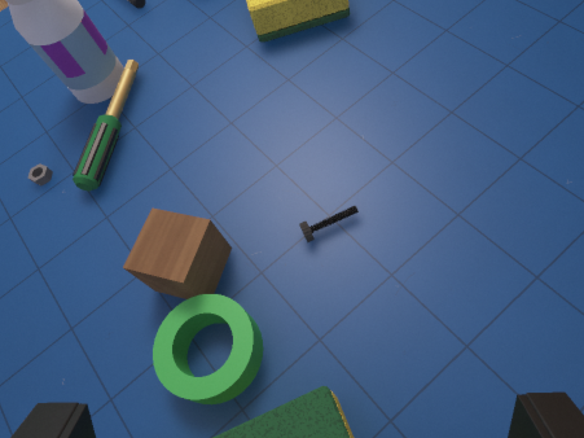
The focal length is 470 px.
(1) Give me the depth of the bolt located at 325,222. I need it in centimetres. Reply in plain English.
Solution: Roughly 27 cm.
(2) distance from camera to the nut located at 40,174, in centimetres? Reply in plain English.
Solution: It's about 34 cm away.
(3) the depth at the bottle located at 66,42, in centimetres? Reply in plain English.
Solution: 32 cm, roughly.
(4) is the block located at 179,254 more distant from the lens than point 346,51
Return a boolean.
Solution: False
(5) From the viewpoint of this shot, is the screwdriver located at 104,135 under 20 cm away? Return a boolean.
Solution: False
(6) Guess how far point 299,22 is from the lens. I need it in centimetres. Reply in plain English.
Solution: The camera is 35 cm from point 299,22.
